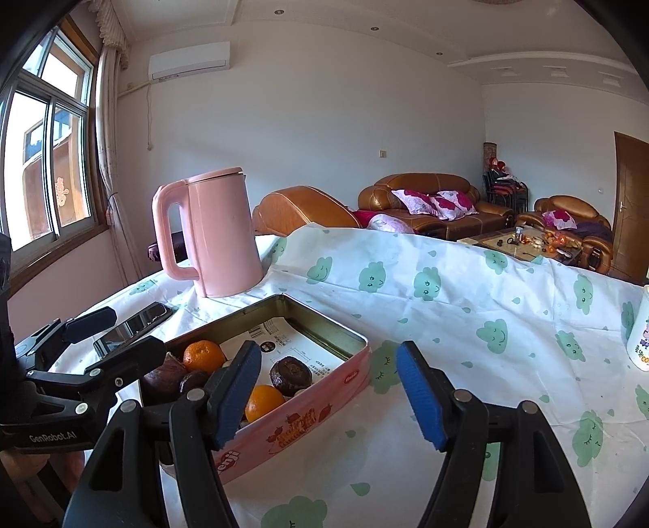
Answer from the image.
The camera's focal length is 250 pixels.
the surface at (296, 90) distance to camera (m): 2.004
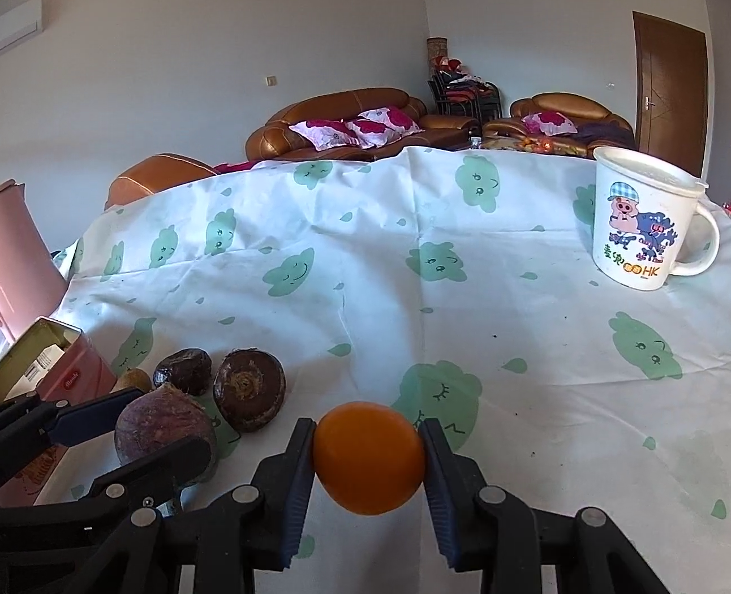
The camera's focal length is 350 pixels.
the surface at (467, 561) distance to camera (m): 0.056
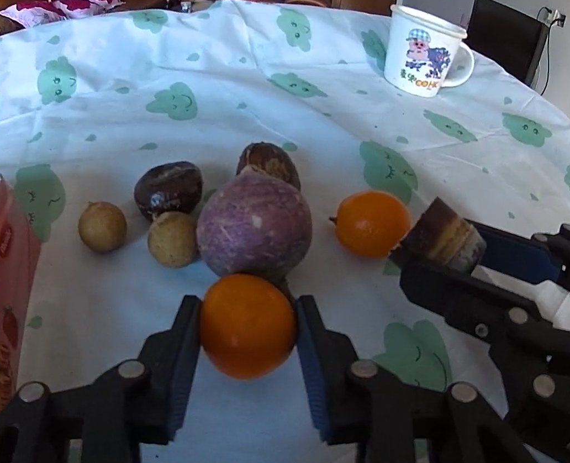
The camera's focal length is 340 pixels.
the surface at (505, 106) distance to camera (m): 0.344
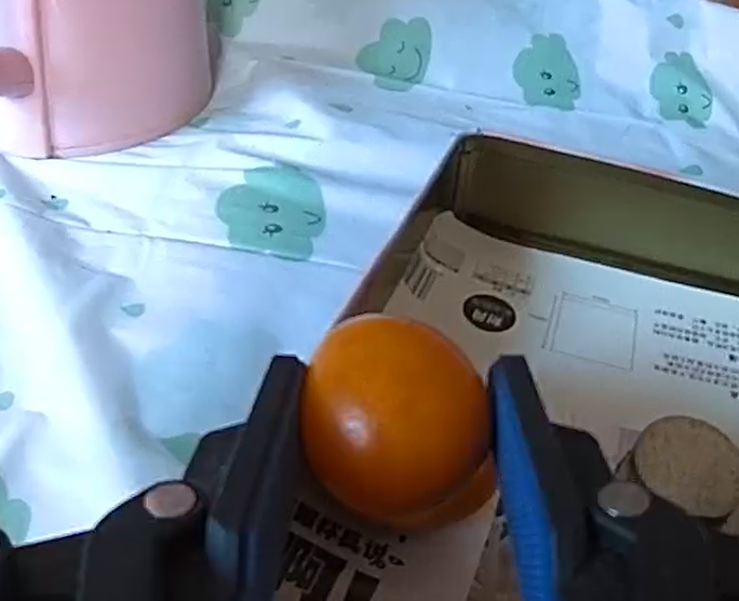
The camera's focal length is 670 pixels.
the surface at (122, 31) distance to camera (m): 0.280
